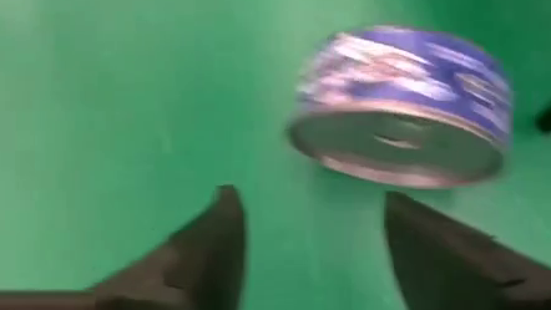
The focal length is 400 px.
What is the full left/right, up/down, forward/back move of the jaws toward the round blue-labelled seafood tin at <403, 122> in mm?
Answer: 30 right, then 14 up, then 30 forward
